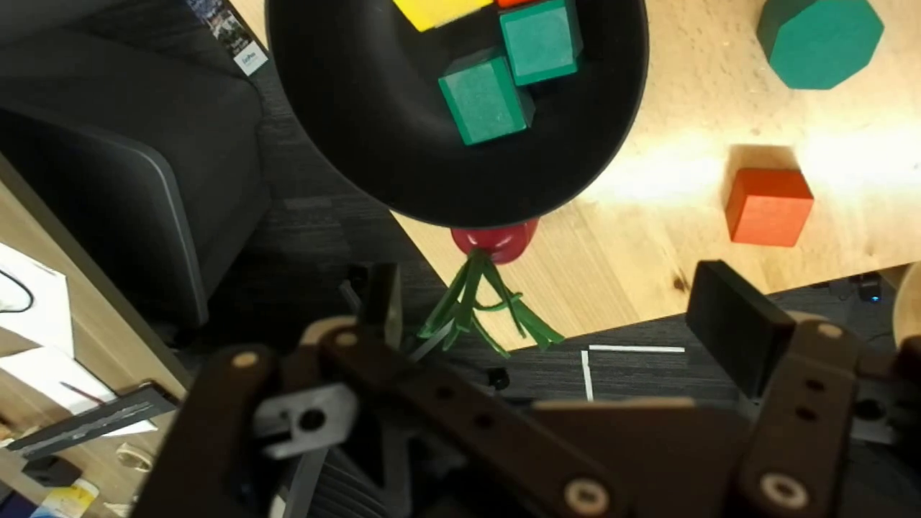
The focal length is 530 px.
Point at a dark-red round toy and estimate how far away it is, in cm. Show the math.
Position in the image: (496, 244)
Opposite edges: (459, 249), (530, 240)
Apparent size = sqrt((530 - 459)^2 + (249 - 240)^2) = 72 px
Actual size ≈ 4.4 cm
Distance = focal length * actual size / apparent size = 530 * 4.4 / 72 = 32.4 cm
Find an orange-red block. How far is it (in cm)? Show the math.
Position in the image: (770, 208)
Opposite edges: (766, 246), (772, 168)
Apparent size = sqrt((772 - 766)^2 + (246 - 168)^2) = 78 px
Actual size ≈ 4.3 cm
Distance = focal length * actual size / apparent size = 530 * 4.3 / 78 = 29.2 cm
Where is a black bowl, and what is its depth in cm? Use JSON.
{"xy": [359, 121], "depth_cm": 29.7}
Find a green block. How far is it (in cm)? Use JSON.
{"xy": [823, 43], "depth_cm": 23.3}
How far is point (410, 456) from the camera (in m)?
0.100
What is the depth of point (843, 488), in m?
0.076
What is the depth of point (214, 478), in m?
0.077
